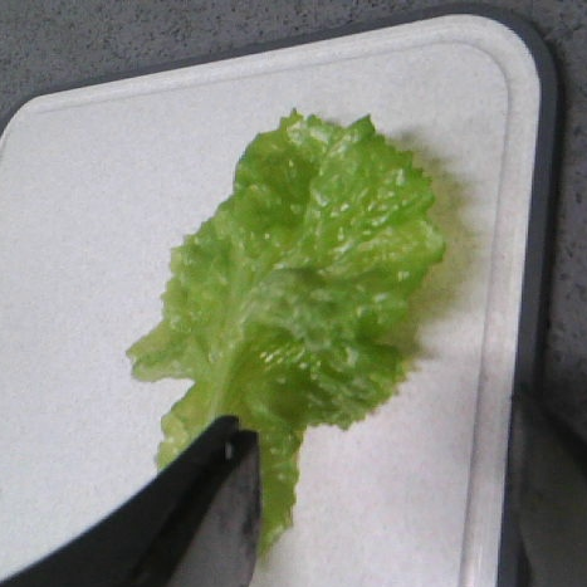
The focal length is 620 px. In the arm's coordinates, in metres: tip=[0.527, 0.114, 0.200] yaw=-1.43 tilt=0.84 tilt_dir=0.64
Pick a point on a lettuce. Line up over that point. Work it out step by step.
Lettuce: pixel (289, 288)
Going straight down, the gripper lands at: (501, 474)
Error right in the image ≈ -0.053 m
Error up in the image ≈ 0.056 m
Image right, in the arm's axes = (cos(yaw), sin(yaw)) = (cos(-1.43), sin(-1.43)) = (0.140, -0.990)
Image up, in the arm's axes = (-sin(yaw), cos(yaw)) = (0.990, 0.140)
Move = error right × image right + error up × image up = -0.053 × (0.140, -0.990) + 0.056 × (0.990, 0.140) = (0.048, 0.060) m
New position = tip + move = (0.527, 0.114) + (0.048, 0.060) = (0.575, 0.174) m
Length of the move = √(0.048² + 0.060²) = 0.077 m
Lined up before moving (within 0.02 m)? 0.077 ≥ 0.02, so no
